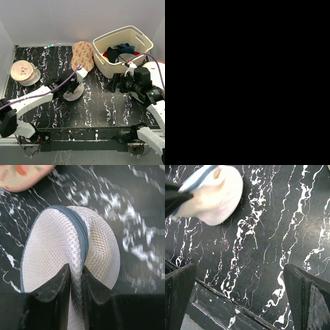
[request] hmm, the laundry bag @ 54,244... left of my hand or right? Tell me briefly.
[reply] Left, that's it.
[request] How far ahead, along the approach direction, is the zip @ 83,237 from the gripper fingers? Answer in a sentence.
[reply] I'd say 0.9 centimeters.
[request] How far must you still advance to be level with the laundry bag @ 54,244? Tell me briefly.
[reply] 2.9 centimeters more.
